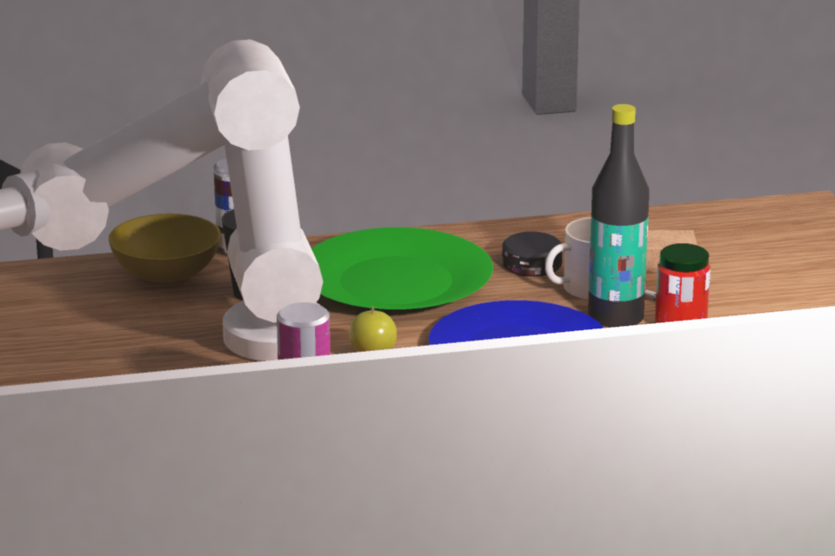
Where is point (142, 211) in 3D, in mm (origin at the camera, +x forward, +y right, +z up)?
(5327, -600, 145)

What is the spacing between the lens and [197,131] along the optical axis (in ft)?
10.123

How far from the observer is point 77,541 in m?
2.677

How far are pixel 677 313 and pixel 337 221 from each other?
83.74 inches

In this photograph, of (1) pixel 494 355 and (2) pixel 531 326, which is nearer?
(1) pixel 494 355

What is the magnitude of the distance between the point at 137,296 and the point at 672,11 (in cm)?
341.3

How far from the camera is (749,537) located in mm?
2861

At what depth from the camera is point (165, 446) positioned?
2.649 meters

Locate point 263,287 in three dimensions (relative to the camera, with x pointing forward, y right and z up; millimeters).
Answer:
(3145, -198, -13)

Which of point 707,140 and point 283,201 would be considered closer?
point 283,201

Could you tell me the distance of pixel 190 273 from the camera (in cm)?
337.8

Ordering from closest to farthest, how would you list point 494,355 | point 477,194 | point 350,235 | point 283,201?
point 494,355
point 283,201
point 350,235
point 477,194

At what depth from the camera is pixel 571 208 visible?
17.530 feet

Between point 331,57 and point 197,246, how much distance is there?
2.787m

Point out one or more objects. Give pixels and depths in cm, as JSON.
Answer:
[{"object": "bowl", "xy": [164, 246], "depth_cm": 347.6}, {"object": "can", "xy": [530, 253], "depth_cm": 341.0}]

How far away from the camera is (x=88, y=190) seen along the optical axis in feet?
10.376

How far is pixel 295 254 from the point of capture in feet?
10.284

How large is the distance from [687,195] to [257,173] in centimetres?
244.8
